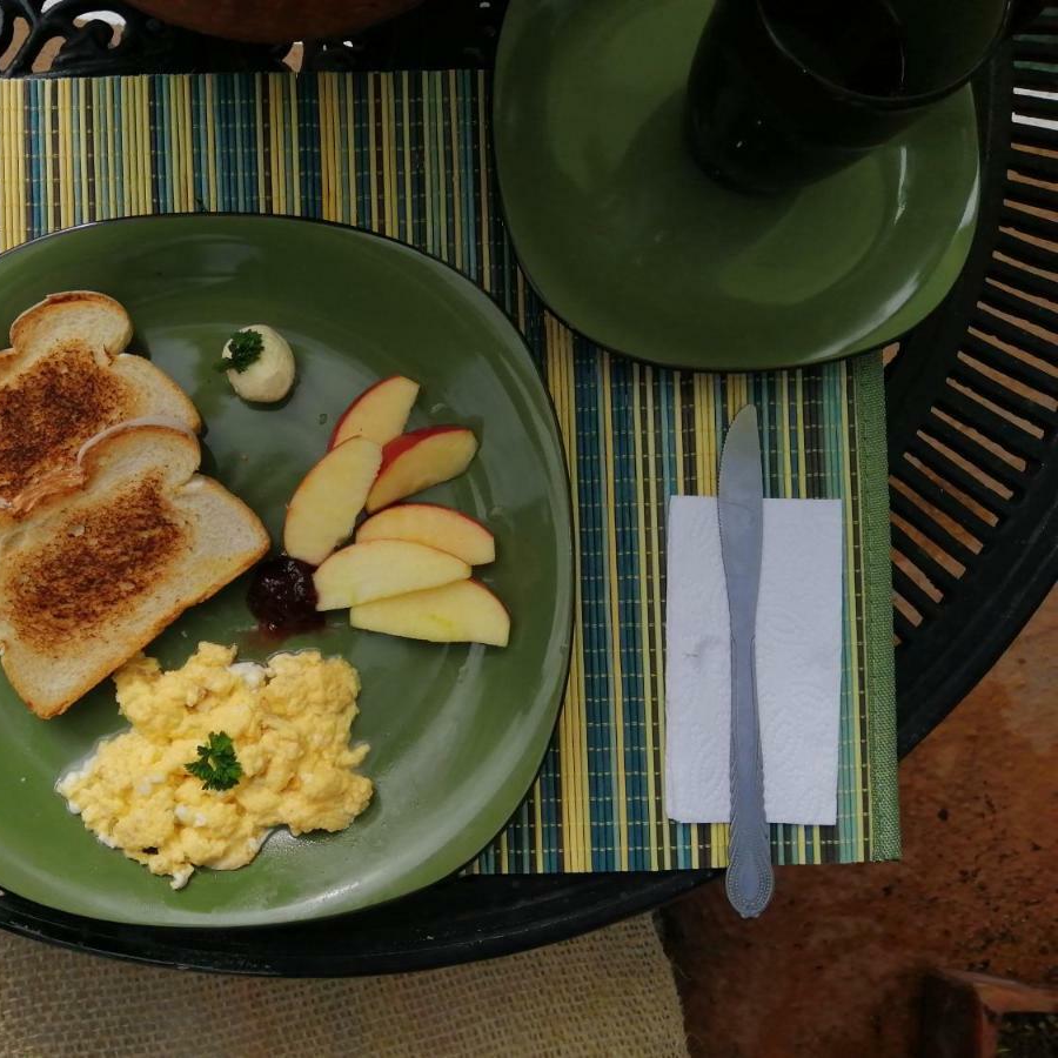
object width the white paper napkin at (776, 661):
2.7 inches
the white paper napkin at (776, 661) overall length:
5.0 inches
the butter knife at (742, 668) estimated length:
7.9 inches
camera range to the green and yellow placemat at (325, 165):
24.1 inches
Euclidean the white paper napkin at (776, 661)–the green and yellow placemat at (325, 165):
10.6 inches
